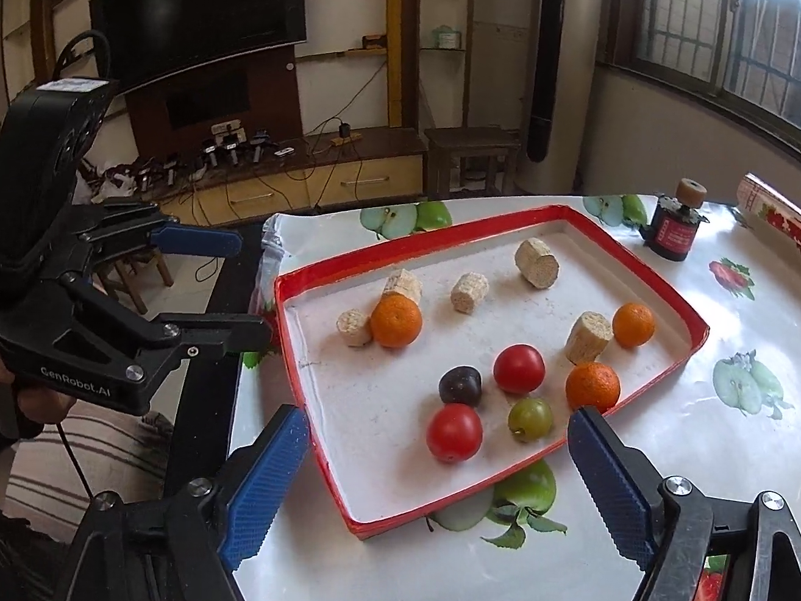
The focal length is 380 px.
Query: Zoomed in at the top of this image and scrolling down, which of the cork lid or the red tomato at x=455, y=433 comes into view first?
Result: the cork lid
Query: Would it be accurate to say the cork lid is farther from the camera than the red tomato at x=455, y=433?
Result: yes
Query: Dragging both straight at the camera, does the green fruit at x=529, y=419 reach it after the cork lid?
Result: no
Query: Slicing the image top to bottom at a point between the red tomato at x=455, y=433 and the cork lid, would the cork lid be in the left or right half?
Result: right
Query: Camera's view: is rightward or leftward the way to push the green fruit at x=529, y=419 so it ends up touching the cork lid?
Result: rightward
